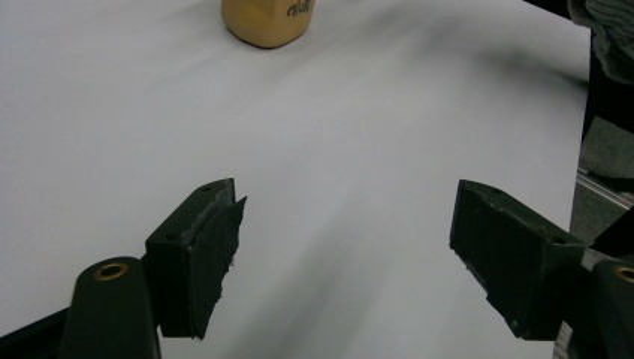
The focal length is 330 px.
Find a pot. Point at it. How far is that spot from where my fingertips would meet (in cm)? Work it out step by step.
Where the fingertips would meet: pixel (344, 201), depth ≈ 11.4 cm
Pot: pixel (268, 21), depth ≈ 26.3 cm
Forward = object depth − fingertip depth = 26.3 − 11.4 = 14.9 cm
Right of the fingertips ≈ -4.9 cm
Down from the fingertips ≈ -13.6 cm
Total distance = √(forward² + right² + down²) = √(14.9² + (-4.9)² + (-13.6)²) = 20.8 cm
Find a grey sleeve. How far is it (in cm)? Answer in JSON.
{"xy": [606, 29], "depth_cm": 30.5}
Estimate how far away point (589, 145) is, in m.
1.275
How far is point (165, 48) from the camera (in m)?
0.263
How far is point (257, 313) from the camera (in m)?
0.162
